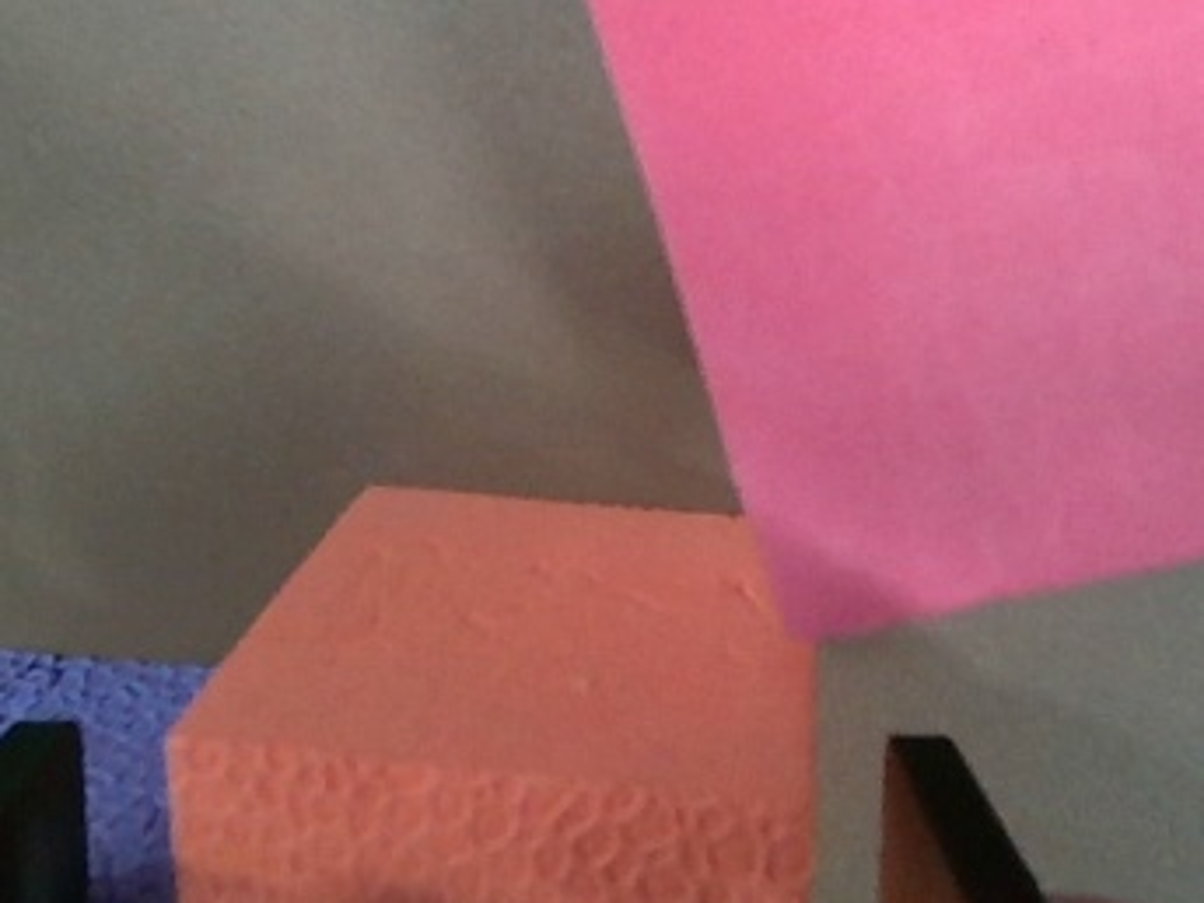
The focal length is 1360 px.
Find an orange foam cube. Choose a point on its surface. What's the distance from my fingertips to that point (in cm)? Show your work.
Where the fingertips would meet: at (485, 804), depth ≈ 16.4 cm
Orange foam cube: at (488, 838), depth ≈ 12.1 cm
Forward = object depth - fingertip depth = 12.1 - 16.4 = -4.3 cm
Right of the fingertips ≈ 0.3 cm
Down from the fingertips ≈ -1.3 cm
Total distance = √(forward² + right² + down²) = √((-4.3)² + 0.3² + (-1.3)²) = 4.5 cm
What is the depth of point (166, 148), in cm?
17.7
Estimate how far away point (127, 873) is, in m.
0.150
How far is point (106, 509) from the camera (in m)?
0.191
